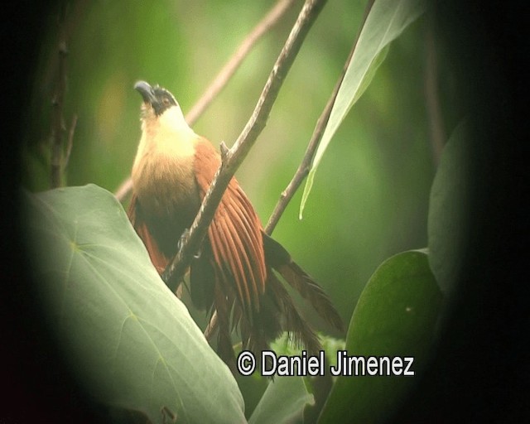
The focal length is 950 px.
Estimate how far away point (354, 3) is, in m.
0.90
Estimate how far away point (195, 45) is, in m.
0.93
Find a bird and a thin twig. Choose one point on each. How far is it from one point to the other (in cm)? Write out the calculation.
Bird: at (227, 240), depth ≈ 94.0 cm
Thin twig: at (59, 104), depth ≈ 93.8 cm
Difference in the image plane ≈ 21.4 cm
Depth difference = 94.0 - 93.8 = 0.2 cm
Total distance = sqrt(difference in the image plane^2 + depth difference^2) = sqrt(21.4^2 + 0.2^2) = 21.4 cm
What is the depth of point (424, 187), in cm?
92.3
